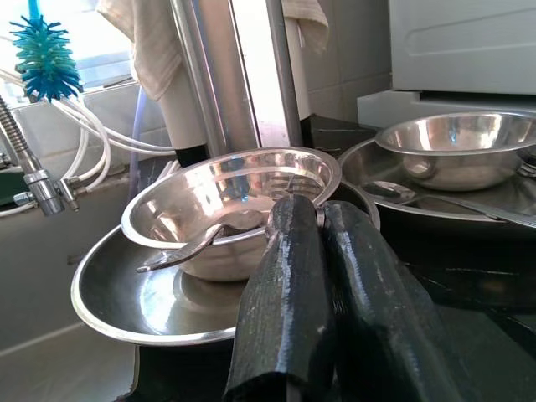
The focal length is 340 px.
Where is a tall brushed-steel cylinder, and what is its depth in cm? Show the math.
Pixel: (233, 39)
Opposite edges: (190, 79), (289, 64)
Size in the image = √((289 - 190)² + (79 - 64)²) = 100 px
Physical size ≈ 10.2 cm
Distance = focal length × physical size / size in the image = 340 × 10.2 / 100 = 34.7 cm
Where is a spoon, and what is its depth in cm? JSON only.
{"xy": [389, 192], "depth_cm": 27.2}
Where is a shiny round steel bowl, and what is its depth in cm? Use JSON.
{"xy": [449, 137], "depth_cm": 29.5}
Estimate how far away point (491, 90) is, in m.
0.385
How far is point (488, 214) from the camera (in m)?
0.179
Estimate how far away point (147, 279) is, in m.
0.223
